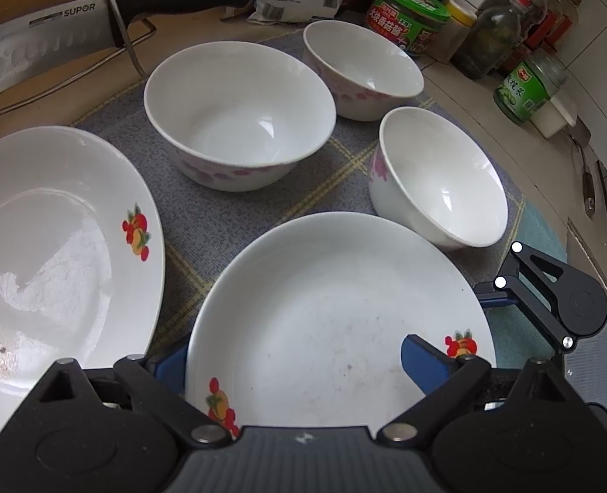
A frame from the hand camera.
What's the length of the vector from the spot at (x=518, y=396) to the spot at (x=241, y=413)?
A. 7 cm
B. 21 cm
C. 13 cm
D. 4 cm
C. 13 cm
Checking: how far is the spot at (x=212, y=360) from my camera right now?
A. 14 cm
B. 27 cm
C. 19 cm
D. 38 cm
A. 14 cm
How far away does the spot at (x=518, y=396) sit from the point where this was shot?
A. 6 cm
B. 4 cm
A. 6 cm
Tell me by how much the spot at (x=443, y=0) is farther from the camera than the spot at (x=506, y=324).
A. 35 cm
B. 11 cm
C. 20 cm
B. 11 cm
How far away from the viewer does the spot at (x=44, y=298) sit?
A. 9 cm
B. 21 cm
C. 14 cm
C. 14 cm
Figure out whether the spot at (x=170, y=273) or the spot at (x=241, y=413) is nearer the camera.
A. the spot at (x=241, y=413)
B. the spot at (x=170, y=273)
A. the spot at (x=241, y=413)
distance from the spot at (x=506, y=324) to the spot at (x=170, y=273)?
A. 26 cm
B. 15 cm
A. 26 cm
